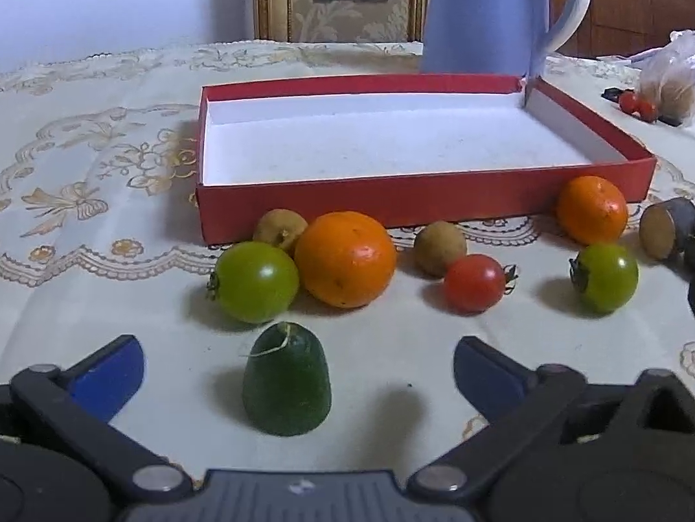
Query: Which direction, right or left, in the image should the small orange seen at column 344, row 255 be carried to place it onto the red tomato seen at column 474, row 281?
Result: Right.
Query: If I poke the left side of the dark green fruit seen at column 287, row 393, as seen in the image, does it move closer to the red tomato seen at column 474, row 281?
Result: Yes.
